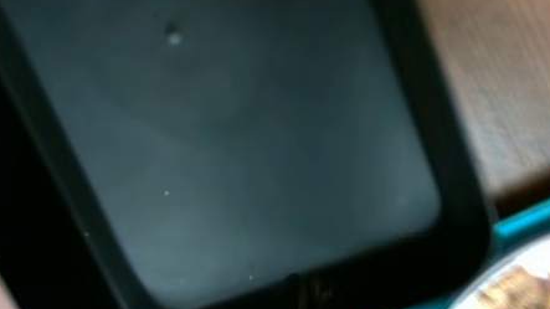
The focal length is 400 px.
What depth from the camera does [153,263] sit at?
8.04 inches

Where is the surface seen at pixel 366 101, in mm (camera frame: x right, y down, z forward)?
(40, -23, 174)

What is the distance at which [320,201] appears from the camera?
0.610 ft

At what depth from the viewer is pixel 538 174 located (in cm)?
17.0

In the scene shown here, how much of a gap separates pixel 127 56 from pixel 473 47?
0.497 feet

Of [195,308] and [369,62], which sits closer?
[369,62]

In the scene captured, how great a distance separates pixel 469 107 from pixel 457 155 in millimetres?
22

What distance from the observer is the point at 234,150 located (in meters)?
0.187

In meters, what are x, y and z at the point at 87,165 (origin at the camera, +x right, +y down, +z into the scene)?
(-0.088, 0.005, 0.199)

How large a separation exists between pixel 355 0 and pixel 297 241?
11.1cm

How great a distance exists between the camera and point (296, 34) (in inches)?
6.82

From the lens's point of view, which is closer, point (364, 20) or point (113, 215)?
point (364, 20)

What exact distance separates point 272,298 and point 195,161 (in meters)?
0.076

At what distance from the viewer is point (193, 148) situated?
0.190 meters

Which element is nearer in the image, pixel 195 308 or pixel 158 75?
pixel 158 75

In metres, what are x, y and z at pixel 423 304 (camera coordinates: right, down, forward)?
(0.070, 0.071, 0.185)

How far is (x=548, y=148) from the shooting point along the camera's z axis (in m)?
0.167

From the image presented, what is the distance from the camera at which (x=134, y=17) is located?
0.182 meters

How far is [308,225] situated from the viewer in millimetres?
189

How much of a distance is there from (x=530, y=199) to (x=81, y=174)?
210 millimetres

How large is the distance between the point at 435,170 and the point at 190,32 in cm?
12.4
